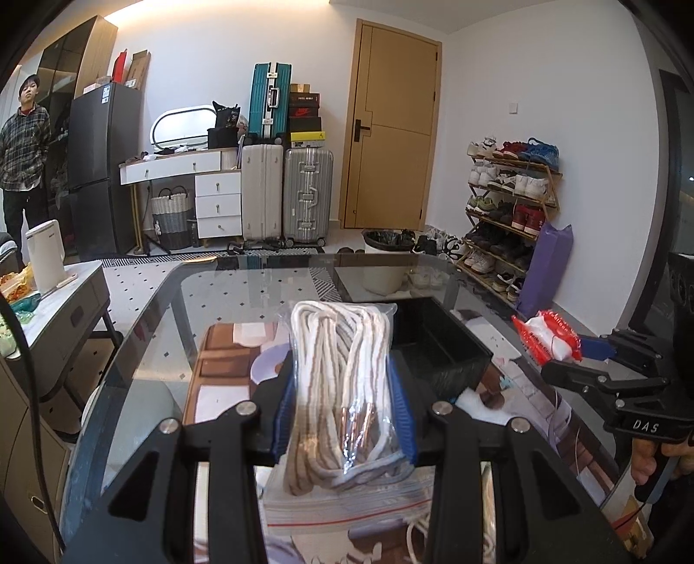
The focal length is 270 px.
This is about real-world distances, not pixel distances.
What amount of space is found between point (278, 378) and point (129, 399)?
0.255 meters

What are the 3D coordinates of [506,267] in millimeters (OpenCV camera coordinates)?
(1122, -149, 1617)

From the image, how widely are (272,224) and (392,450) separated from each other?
195.4 centimetres

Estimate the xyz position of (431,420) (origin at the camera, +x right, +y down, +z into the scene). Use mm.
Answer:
(27, 42, 74)

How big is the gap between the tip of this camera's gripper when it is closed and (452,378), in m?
0.136

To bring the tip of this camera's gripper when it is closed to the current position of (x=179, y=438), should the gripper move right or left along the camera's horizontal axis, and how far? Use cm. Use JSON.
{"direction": "left", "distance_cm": 4.9}

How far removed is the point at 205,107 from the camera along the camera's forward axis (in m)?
1.578

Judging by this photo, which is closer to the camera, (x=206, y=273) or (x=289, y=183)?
(x=206, y=273)

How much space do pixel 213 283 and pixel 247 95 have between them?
2069 mm

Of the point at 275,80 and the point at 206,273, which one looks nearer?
the point at 206,273

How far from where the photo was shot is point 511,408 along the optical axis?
0.809ft

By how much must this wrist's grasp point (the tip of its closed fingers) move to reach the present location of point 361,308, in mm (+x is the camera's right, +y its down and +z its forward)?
(9, -24, 12)

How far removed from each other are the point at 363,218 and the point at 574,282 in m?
1.963

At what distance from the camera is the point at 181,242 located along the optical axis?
177.8 cm

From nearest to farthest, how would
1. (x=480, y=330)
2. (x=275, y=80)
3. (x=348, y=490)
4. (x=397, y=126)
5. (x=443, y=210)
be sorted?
(x=348, y=490), (x=480, y=330), (x=275, y=80), (x=397, y=126), (x=443, y=210)

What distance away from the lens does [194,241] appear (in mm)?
1822

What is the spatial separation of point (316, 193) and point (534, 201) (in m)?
1.454

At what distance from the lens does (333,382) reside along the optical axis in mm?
111

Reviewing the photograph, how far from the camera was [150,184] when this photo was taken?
5.582ft

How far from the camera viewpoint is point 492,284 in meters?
1.639

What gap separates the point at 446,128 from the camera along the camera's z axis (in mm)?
2146

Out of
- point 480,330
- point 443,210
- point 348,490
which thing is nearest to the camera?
point 348,490

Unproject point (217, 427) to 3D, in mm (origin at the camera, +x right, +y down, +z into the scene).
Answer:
(-37, 40, 63)

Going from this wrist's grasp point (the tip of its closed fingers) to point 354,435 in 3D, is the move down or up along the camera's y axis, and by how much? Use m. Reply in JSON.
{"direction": "down", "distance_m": 0.026}

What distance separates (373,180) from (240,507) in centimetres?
262.9

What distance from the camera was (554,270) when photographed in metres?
1.192
